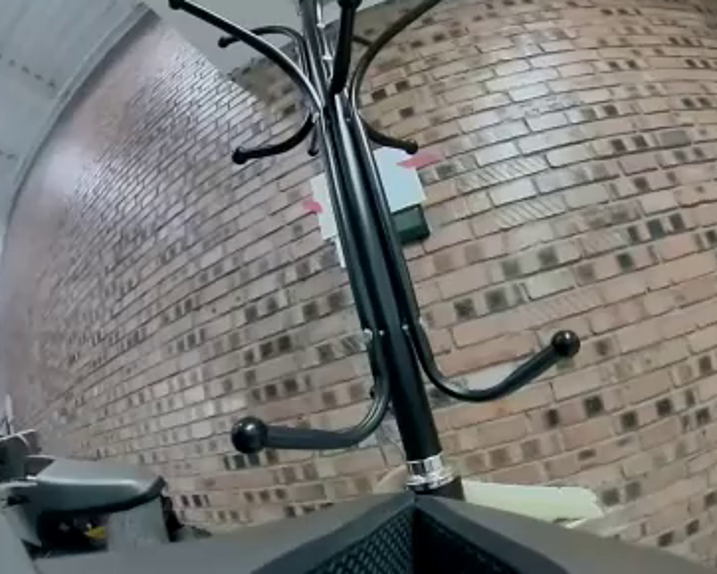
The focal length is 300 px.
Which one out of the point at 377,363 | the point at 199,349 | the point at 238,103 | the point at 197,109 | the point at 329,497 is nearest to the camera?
the point at 377,363

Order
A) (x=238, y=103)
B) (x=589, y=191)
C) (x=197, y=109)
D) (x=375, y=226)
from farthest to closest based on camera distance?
(x=197, y=109) > (x=238, y=103) > (x=589, y=191) > (x=375, y=226)

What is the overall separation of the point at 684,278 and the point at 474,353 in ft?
1.784

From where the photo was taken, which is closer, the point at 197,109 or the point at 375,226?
the point at 375,226

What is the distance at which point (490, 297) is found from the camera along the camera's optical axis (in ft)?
2.005

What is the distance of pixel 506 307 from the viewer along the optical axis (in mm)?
593

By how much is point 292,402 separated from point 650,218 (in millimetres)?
1007

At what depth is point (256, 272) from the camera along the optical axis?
34.42 inches

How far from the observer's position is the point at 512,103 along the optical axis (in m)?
0.693

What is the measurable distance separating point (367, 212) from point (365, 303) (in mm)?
81

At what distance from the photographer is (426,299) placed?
66.4 cm

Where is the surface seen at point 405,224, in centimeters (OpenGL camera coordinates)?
(10.8, 15.1, -71.7)

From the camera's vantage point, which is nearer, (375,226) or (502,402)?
(375,226)

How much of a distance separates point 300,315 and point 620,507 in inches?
36.42

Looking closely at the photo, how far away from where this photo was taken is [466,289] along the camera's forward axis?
63.5 cm

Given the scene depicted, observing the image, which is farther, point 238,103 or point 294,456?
point 238,103

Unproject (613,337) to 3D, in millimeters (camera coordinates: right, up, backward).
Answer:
(540, -87, -490)

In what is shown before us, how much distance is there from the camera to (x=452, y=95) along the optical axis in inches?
29.90

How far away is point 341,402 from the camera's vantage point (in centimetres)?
69.2

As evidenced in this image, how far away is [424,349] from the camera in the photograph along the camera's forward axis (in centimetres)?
22.3

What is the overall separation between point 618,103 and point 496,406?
0.876 meters

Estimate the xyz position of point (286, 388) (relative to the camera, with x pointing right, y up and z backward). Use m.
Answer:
(-0.197, -0.261, -0.762)

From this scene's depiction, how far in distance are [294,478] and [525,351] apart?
676 millimetres
